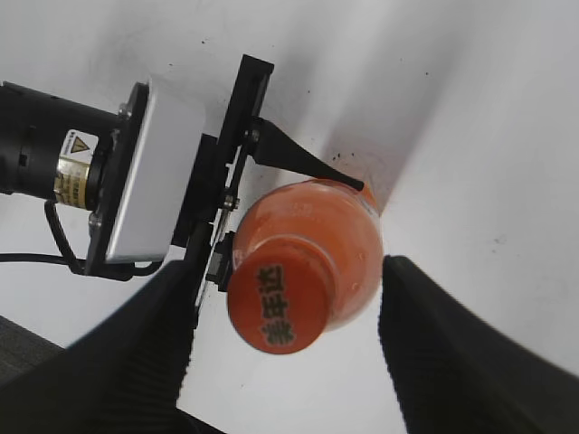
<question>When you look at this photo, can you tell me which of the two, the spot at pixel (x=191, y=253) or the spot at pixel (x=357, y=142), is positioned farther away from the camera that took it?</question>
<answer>The spot at pixel (x=357, y=142)</answer>
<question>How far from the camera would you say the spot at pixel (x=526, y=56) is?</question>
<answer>322 millimetres</answer>
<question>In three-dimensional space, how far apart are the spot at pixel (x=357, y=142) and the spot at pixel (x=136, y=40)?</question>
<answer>208 millimetres</answer>
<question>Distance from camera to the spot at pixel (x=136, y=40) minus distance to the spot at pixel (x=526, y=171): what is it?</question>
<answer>55 millimetres</answer>
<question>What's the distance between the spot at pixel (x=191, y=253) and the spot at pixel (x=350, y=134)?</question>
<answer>163 millimetres</answer>
